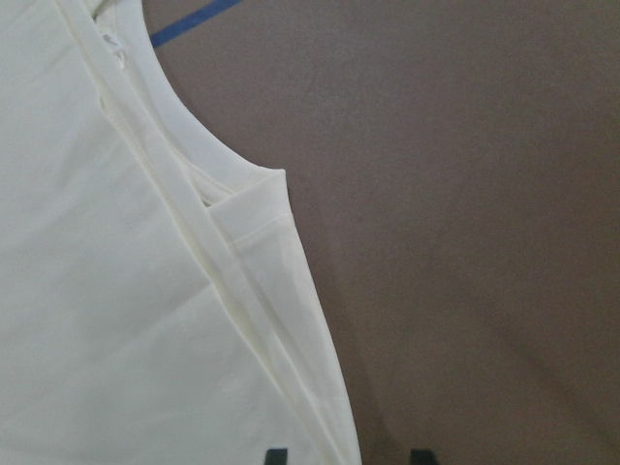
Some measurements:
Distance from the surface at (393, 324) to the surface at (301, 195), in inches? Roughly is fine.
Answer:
~3 inches
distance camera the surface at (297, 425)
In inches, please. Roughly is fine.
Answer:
~7 inches
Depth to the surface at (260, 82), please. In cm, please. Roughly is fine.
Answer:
~23 centimeters
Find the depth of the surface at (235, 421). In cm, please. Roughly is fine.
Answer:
~17 centimeters
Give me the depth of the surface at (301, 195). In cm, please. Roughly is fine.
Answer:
~20 centimeters
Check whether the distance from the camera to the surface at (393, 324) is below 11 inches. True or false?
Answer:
true
